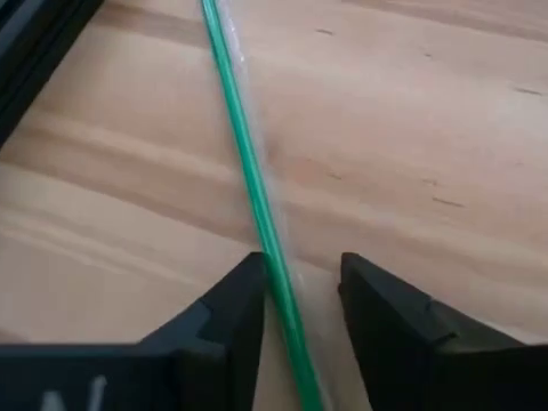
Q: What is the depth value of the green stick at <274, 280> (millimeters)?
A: 106 mm
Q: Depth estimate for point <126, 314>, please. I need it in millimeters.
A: 105 mm
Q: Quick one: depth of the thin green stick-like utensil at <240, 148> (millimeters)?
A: 121 mm
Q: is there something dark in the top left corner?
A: Yes, a dark object cuts across the top left corner.
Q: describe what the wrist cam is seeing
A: A thin green straw-like stick in a clear wrapper lies on a light wood surface, running between two black gripper fingers.
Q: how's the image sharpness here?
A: A bit soft and low-res
